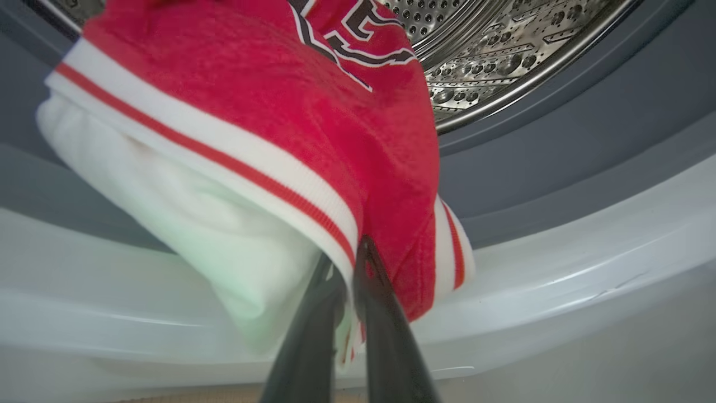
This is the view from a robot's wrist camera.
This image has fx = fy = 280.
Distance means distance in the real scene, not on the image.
Between the spot at [601, 305] and the spot at [541, 310], the distance is 3.1cm.
The actual distance between the spot at [516, 329] and the spot at [486, 299] is close to 2.7cm.
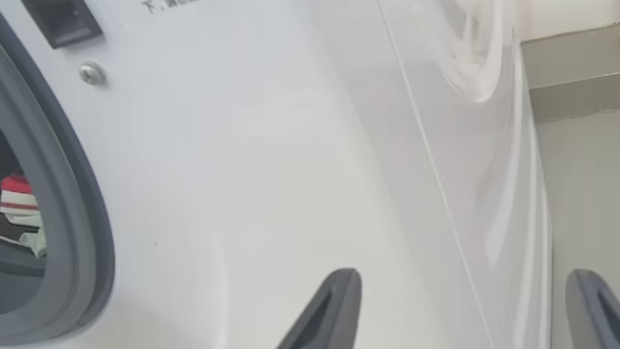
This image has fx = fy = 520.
Between the washing machine @ [248, 138] and the spot at [92, 209], the distance is 11.0cm.
The actual distance between the spot at [614, 136] and the spot at [527, 66] is close to 20.8cm.
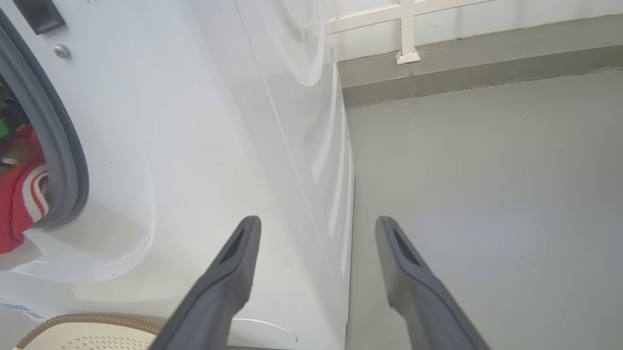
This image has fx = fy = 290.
Between the white railing @ [406, 19] and the grey gasket @ [58, 143], the distance is 81.9cm.
The actual distance between the spot at [268, 276] and the spot at [199, 45] is close to 18.3cm.
